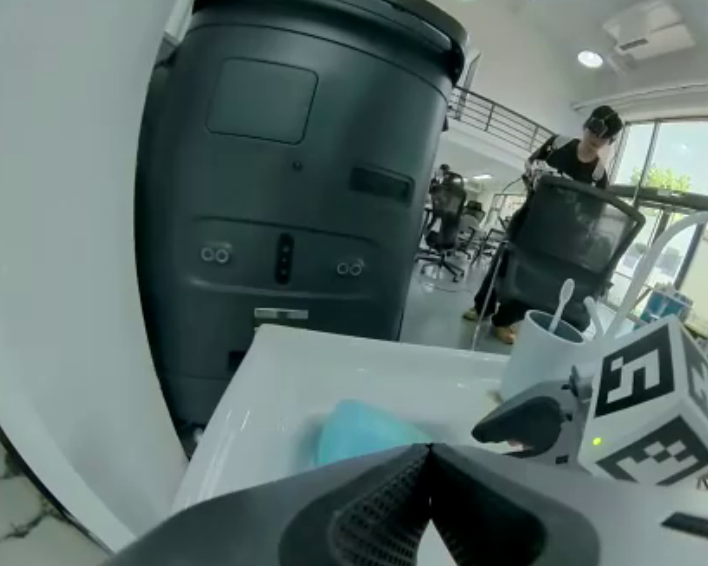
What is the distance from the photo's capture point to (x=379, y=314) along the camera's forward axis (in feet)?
1.85

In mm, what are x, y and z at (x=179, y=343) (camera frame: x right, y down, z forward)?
(-341, 105, 476)

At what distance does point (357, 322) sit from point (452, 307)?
70.59 inches

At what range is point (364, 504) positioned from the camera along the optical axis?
0.06 meters

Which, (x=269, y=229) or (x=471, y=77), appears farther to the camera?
(x=471, y=77)

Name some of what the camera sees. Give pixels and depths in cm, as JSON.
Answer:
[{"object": "bottle", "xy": [367, 437], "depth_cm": 18.7}]

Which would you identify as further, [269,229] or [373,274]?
[373,274]

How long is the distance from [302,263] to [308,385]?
0.26 metres

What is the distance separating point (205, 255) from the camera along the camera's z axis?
1.438 feet

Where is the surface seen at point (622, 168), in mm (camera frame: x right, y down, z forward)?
(5601, -2825, 3686)

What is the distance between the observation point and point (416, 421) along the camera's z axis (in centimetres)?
24.4

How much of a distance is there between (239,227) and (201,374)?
0.30 m

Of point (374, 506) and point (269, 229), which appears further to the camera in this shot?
point (269, 229)

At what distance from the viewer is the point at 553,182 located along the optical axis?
31.73 inches

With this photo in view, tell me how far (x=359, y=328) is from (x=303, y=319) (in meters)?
0.12

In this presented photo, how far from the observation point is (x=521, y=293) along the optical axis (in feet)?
3.31

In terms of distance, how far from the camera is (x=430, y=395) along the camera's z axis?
27.6cm

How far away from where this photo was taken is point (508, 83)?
4188 millimetres
